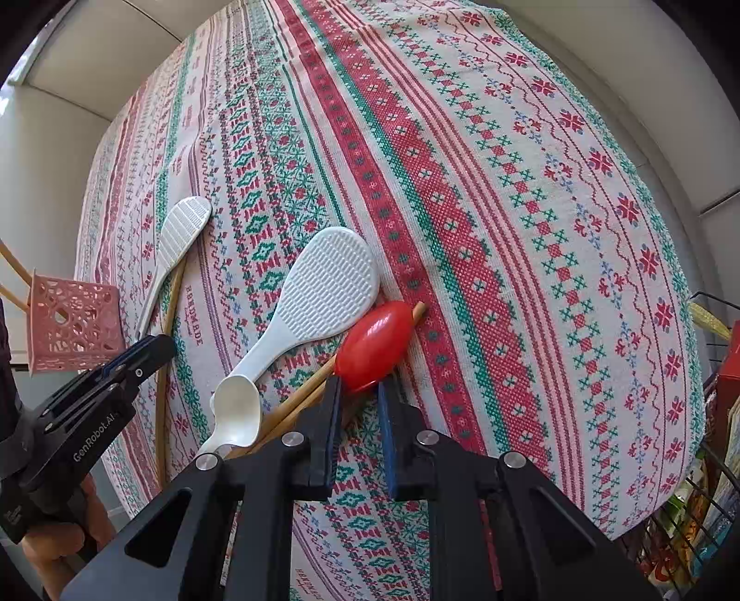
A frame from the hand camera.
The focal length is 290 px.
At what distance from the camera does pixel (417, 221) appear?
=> 123 mm.
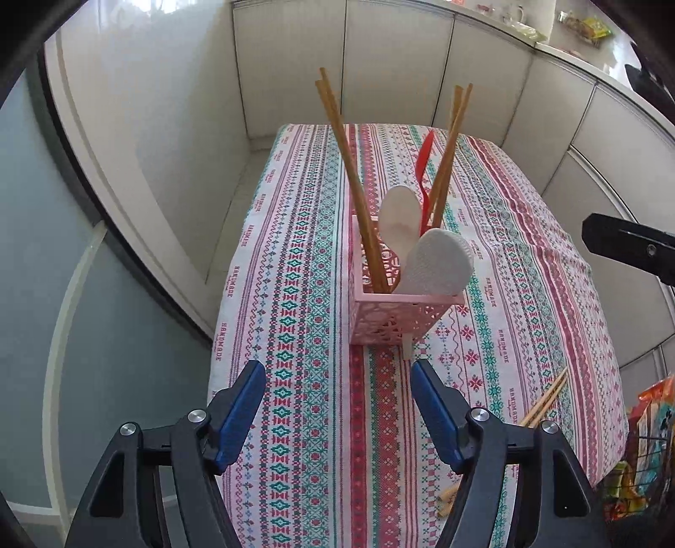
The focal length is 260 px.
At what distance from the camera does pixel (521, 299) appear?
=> 291 mm.
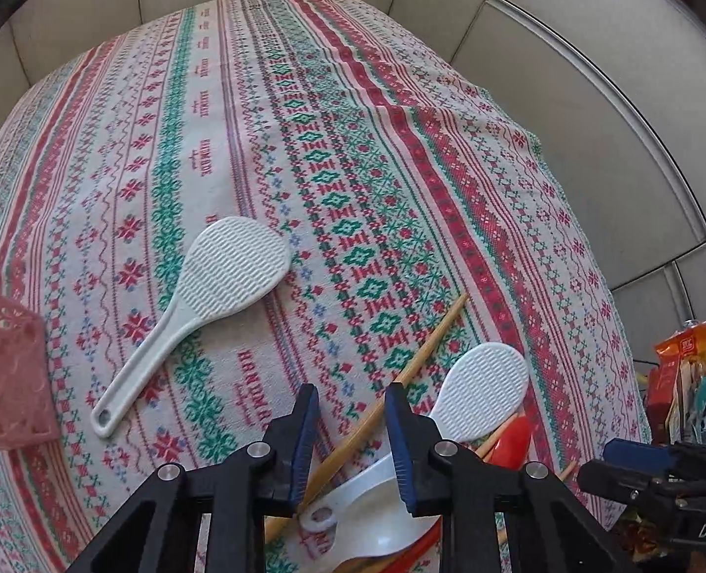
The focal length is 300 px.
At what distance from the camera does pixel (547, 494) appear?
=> 52 mm.
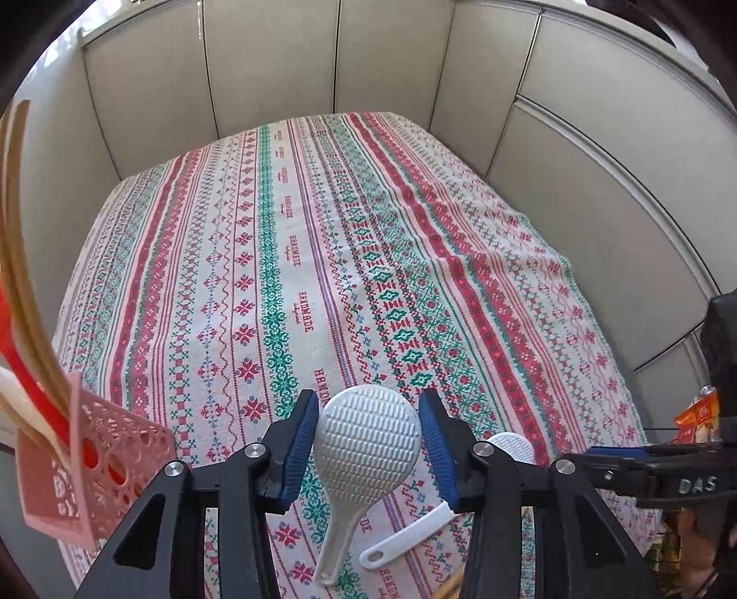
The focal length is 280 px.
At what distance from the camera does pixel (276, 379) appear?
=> 186 mm.
